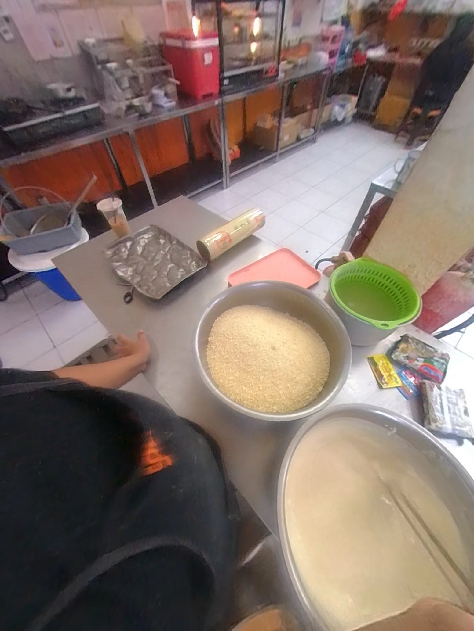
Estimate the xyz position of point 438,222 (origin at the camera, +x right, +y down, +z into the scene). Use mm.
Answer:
(479, -223, 533)

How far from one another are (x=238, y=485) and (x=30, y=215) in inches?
91.34

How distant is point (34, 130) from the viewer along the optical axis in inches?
66.92

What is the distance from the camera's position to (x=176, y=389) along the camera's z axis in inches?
24.62

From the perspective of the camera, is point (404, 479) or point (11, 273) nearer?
point (404, 479)

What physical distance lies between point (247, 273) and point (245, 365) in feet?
1.39

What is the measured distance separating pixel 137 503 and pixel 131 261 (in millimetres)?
895

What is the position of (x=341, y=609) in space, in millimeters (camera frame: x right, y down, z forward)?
(176, 497, 377)

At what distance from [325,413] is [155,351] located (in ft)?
1.66

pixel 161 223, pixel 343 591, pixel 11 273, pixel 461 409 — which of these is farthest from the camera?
pixel 11 273

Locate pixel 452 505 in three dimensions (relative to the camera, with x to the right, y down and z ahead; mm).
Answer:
(393, 347, 407)

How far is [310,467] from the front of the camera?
50.1 cm

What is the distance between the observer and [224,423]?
22.43 inches

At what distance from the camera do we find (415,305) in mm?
589

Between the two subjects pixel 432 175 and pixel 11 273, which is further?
pixel 11 273

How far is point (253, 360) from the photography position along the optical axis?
57.0cm

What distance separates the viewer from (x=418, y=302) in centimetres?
59.3

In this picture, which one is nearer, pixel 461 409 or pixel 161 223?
pixel 461 409

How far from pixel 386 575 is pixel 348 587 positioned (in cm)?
6.9

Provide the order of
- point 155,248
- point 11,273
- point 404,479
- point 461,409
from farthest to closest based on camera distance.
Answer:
point 11,273 > point 155,248 > point 461,409 > point 404,479

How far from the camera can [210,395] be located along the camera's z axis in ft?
1.99

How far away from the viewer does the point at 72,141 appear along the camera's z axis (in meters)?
1.77

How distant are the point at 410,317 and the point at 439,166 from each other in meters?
0.34
